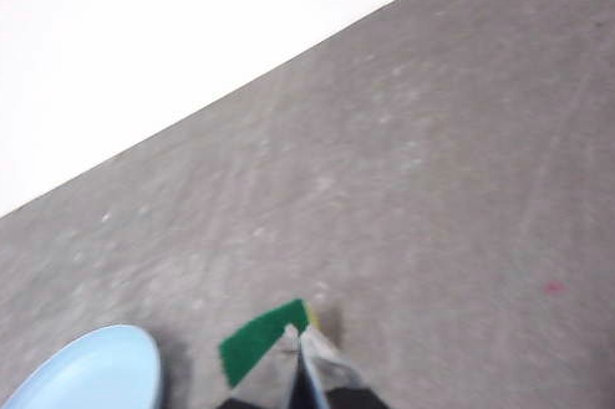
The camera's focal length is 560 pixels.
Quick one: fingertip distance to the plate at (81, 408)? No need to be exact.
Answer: 396 mm.
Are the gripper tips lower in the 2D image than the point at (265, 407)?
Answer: No.
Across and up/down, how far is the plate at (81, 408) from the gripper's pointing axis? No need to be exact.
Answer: Left by 181 mm / down by 228 mm.
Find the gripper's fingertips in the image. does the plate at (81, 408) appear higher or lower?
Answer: Lower.
